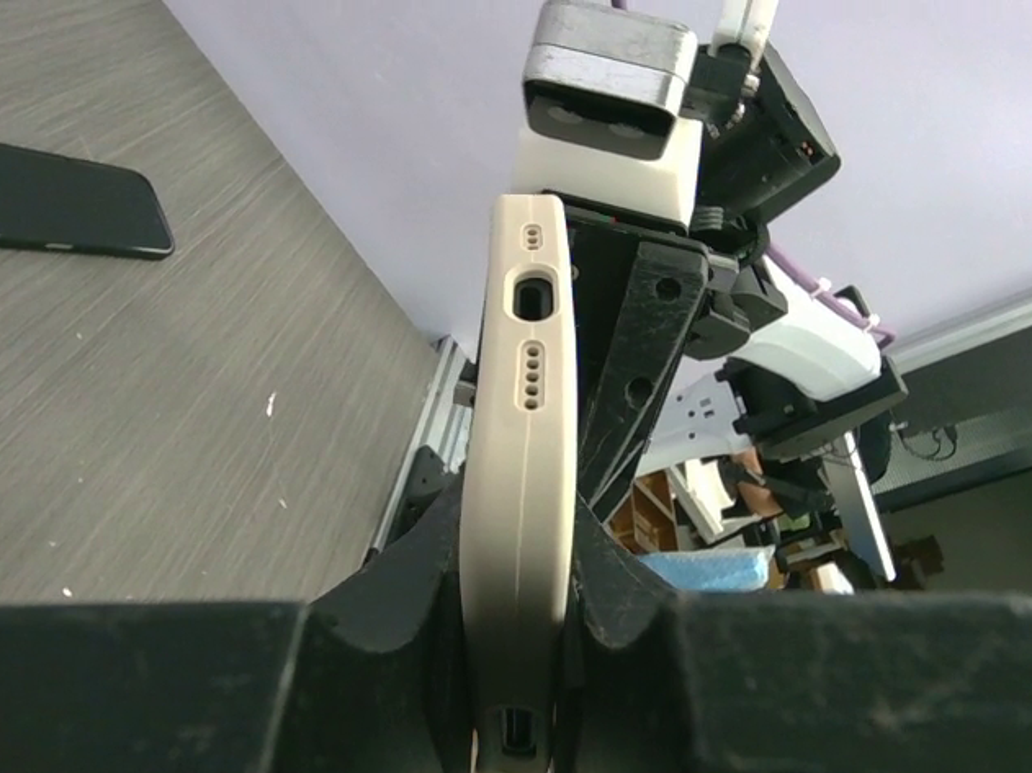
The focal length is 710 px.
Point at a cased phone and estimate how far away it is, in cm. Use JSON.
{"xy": [519, 474], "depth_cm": 8.5}
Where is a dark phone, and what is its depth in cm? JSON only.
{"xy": [38, 200], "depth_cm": 48.0}
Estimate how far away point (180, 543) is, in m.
0.485
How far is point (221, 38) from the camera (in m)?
0.734
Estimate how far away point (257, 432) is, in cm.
58.7
